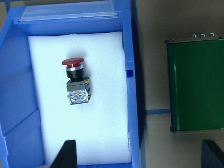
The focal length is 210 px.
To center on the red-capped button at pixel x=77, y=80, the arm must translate left.
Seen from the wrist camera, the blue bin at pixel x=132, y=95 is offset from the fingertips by 0.003 m to the left.
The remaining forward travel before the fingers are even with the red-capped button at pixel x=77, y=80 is 0.194 m.
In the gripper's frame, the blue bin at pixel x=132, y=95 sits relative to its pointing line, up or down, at 0.012 m up.
